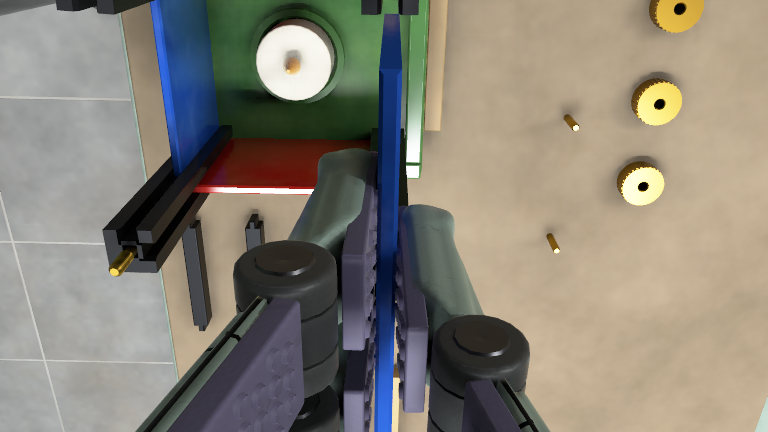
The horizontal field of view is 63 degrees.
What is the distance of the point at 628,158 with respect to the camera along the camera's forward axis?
386mm

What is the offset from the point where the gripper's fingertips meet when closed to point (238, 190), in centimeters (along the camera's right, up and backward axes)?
(-6.8, 2.4, -15.8)

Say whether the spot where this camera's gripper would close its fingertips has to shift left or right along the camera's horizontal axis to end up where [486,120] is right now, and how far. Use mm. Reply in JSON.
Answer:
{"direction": "right", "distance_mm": 61}

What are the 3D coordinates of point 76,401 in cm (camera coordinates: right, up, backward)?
(-79.1, -47.7, -161.1)

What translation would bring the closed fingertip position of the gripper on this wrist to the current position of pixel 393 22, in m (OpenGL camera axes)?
(0.002, 0.061, -0.024)

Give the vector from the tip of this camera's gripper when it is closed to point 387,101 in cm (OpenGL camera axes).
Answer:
(0.0, 3.3, 2.2)

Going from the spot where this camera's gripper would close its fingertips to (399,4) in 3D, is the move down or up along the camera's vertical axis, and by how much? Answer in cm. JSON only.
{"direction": "up", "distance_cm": 7.9}

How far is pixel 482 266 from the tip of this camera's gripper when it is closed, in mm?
297

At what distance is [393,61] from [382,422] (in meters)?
0.081

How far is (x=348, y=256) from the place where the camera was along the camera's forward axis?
3.73 inches

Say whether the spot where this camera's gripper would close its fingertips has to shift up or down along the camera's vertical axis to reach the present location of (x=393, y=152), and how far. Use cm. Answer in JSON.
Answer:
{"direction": "up", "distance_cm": 2.4}

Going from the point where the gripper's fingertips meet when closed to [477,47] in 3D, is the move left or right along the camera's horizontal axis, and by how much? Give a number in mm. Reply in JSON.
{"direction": "right", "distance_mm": 53}

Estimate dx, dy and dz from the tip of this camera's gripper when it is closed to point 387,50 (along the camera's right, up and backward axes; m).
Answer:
(0.000, 0.045, 0.008)

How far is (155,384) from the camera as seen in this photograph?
158.4 centimetres

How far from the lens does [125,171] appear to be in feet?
4.377

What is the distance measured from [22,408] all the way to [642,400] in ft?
5.432

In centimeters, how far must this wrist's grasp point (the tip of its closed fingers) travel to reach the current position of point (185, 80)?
19.7

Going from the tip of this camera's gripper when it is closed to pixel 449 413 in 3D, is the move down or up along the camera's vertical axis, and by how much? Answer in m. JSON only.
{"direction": "down", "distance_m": 0.017}

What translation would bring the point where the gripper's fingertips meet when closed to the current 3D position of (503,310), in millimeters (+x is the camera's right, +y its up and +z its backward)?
(83, -53, -304)
